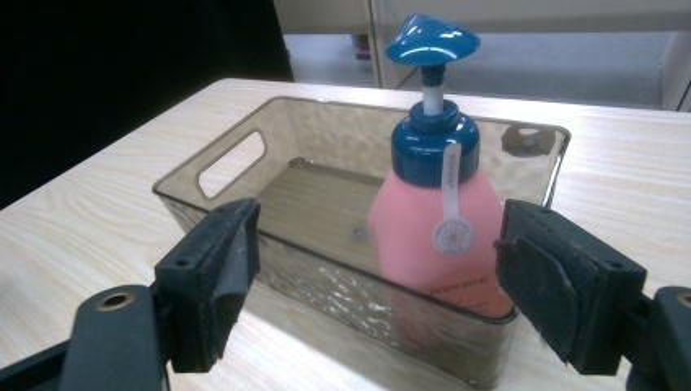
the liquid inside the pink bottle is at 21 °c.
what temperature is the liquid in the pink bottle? 21 °c
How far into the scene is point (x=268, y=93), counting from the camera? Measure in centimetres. Somewhere near 56.7 cm.
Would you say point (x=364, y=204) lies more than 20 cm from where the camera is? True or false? true
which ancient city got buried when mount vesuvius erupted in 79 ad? pompeii was buried by that eruption.
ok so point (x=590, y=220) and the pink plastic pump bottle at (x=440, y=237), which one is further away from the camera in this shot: Point (x=590, y=220) is the farther one.
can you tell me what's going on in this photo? a pink pump bottle with a blue top stands in a see-through plastic bin on a light wood table, with dark gripper fingers on either side.
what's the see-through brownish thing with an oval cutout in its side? it's a plastic storage bin with a cutout handle.
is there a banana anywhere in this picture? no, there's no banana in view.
